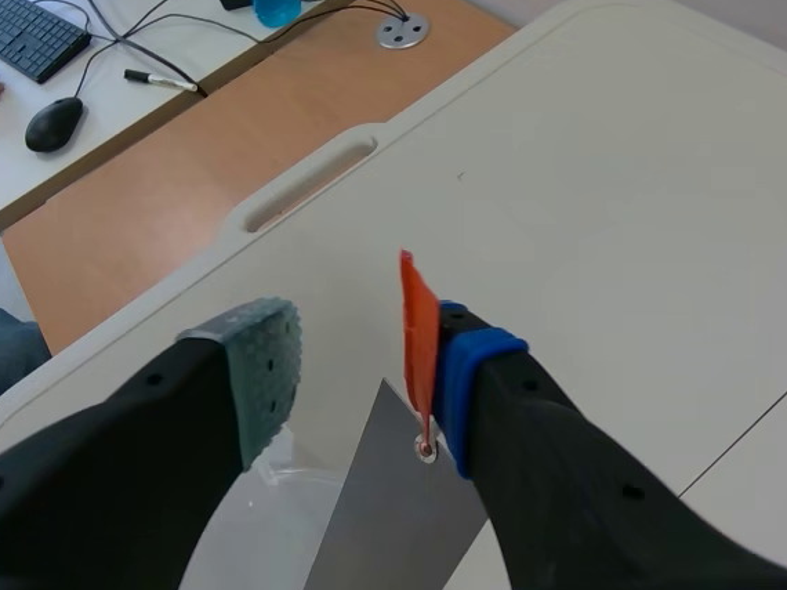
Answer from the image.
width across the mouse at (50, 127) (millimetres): 54
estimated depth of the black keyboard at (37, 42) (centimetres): 86.6
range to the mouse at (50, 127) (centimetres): 74.0
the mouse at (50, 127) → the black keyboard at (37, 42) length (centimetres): 24.5
